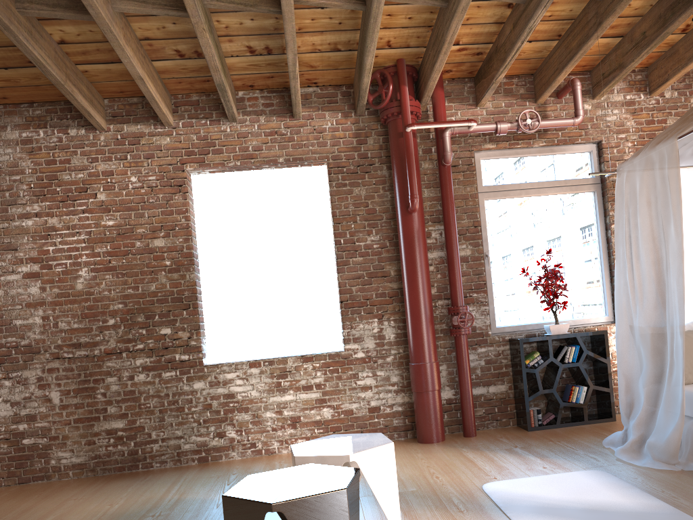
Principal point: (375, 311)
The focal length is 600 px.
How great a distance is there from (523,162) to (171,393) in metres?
4.00

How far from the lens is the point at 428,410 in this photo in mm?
5329

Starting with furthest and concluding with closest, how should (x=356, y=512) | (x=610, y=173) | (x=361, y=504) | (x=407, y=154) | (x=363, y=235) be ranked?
1. (x=363, y=235)
2. (x=407, y=154)
3. (x=610, y=173)
4. (x=361, y=504)
5. (x=356, y=512)

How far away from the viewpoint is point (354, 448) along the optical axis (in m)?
3.14

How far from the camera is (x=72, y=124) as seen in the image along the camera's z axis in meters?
5.38

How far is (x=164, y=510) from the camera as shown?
4.04 meters

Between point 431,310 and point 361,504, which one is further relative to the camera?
point 431,310

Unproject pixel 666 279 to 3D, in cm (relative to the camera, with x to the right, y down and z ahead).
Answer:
(194, -22, 398)

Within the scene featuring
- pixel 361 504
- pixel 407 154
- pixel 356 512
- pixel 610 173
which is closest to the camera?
pixel 356 512

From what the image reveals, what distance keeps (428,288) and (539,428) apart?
1.64 meters

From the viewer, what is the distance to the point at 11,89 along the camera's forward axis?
5045mm

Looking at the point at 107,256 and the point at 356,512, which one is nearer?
the point at 356,512

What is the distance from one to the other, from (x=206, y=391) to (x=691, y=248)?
4230mm

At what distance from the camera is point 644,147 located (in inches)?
170

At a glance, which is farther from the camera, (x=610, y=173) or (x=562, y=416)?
(x=562, y=416)

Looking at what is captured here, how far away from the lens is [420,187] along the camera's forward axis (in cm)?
542

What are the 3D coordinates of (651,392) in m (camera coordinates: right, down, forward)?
(1.93, 0.57, 4.18)

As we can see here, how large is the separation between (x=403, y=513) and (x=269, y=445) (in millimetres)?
2284

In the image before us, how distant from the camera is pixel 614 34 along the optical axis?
516cm

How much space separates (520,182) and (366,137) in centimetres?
157

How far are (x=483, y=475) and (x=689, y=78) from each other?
4591 millimetres

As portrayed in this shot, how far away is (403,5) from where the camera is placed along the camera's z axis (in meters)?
4.41

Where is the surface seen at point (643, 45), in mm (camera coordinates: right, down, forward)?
(2205, -2205, 4938)
